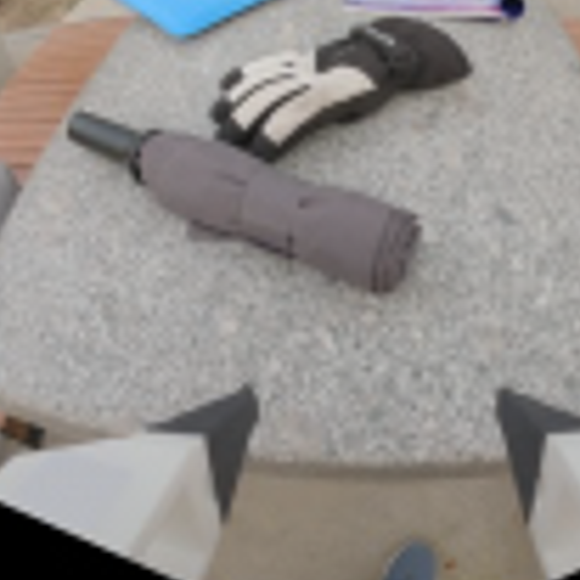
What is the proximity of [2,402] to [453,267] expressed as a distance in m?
0.35

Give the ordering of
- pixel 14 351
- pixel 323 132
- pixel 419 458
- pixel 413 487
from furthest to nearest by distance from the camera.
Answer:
pixel 413 487 → pixel 323 132 → pixel 14 351 → pixel 419 458

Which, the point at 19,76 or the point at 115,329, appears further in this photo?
the point at 19,76

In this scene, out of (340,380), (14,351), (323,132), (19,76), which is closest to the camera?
(340,380)

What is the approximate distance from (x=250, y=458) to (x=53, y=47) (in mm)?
1388

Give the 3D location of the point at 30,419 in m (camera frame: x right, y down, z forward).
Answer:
(-0.198, 0.110, 0.329)

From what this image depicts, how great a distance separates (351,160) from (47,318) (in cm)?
27.2

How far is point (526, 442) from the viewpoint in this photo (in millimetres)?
110

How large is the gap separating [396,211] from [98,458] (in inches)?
9.25

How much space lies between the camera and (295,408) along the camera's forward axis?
289mm

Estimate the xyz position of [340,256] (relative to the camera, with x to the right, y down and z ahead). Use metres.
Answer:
(0.030, -0.020, 0.295)

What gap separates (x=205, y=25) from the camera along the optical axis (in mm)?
517

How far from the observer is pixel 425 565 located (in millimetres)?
805

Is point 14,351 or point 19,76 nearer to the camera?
point 14,351

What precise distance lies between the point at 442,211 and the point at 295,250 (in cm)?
11.9

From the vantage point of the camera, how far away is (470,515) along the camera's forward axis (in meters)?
0.88

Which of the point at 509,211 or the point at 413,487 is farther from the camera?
the point at 413,487

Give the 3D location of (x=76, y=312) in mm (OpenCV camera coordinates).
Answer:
(-156, 24, 338)

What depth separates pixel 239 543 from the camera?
916 millimetres

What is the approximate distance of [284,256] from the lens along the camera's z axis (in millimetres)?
335

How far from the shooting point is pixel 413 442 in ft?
0.88

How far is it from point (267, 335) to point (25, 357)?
0.594 ft

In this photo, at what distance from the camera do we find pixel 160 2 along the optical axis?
0.55 meters
